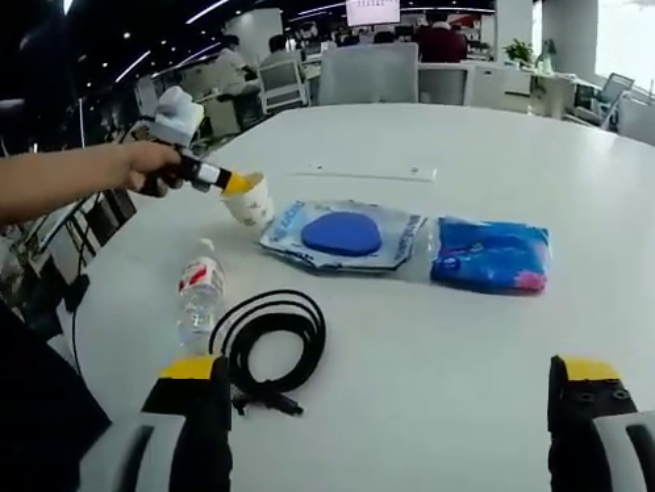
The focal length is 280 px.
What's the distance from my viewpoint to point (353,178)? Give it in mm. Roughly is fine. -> approx. 527 millimetres
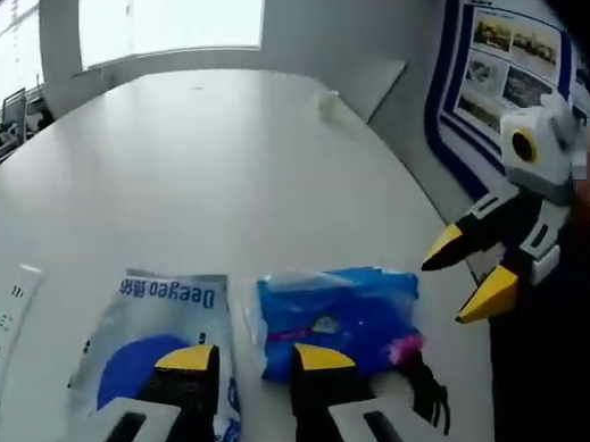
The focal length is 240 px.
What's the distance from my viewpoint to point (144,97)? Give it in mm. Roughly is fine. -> approx. 697 millimetres
